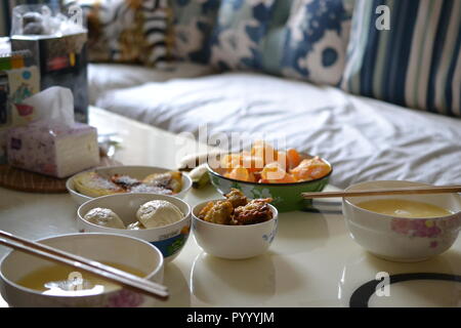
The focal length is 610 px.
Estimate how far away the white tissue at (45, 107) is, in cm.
130.8
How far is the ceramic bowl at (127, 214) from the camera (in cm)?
85.6
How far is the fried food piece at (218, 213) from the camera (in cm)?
88.6
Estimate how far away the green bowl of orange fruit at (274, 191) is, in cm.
110.0
